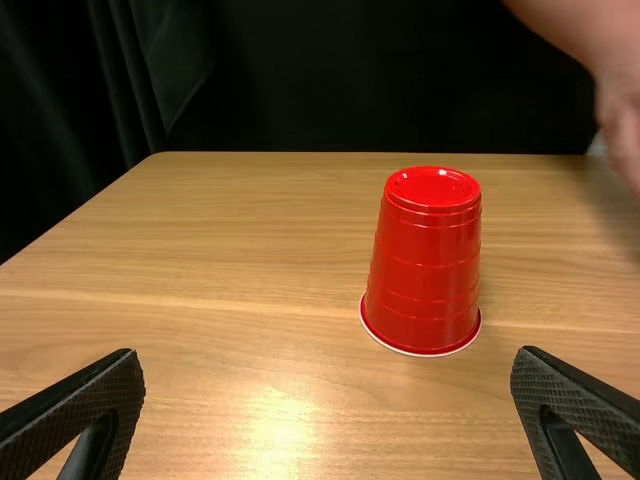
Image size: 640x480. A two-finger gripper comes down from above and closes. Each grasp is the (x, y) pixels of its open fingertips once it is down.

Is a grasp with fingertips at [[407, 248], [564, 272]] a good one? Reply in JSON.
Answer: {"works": false, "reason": "finger_hits_object"}

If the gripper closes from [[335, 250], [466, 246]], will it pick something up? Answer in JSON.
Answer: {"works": false, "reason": "finger_hits_object"}

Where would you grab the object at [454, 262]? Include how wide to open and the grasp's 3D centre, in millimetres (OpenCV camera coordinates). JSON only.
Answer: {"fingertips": [[361, 225], [498, 239]], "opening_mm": 89, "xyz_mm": [69, -4, 259]}

